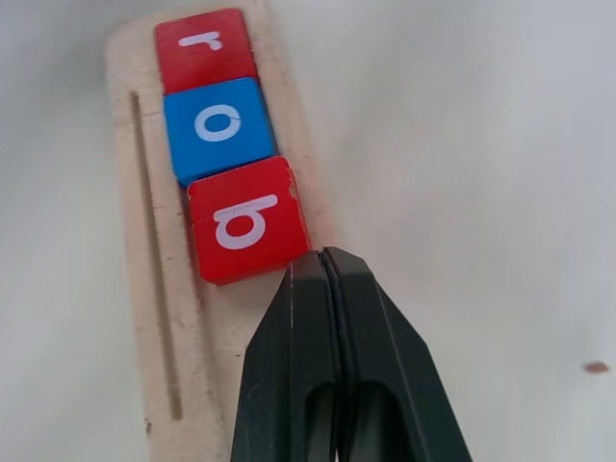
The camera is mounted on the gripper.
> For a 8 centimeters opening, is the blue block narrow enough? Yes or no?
Yes
